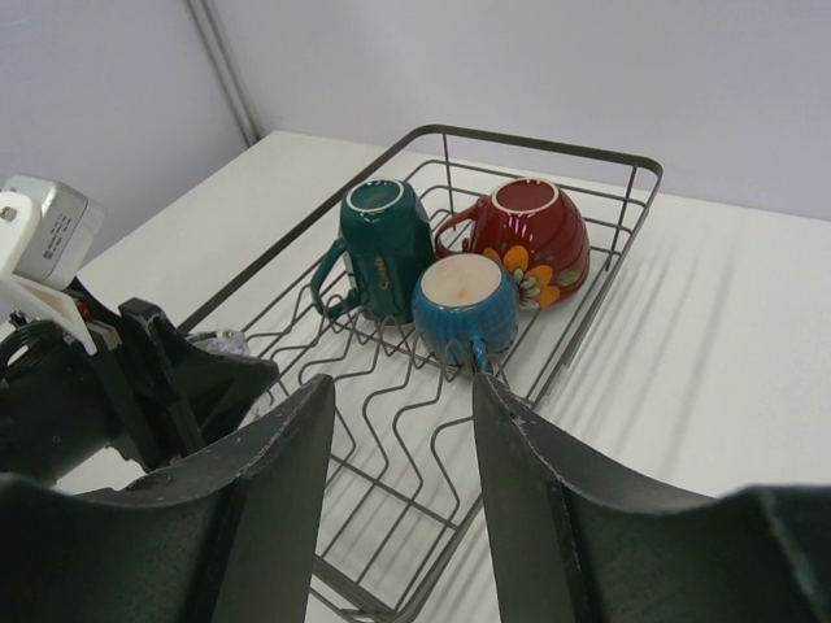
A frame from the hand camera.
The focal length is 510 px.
[request] Seen from the camera, in which direction would pushing the red patterned cup @ column 529, row 226 sideways first bring it nearer to the teal mug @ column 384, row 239: left or right?
[reply] left
[request] Going to the dark-blue cup @ column 465, row 304 and then back again, does the gripper move leftward first, in the camera's view?
[reply] no
[request] Which direction, right or left, do you sweep the red patterned cup @ column 529, row 226 to get it farther from the gripper, as the camera sees it?
[reply] right
[request] To get the dark-blue cup @ column 465, row 304 farther from the gripper, should someone slide it left or right in the camera image?
[reply] right
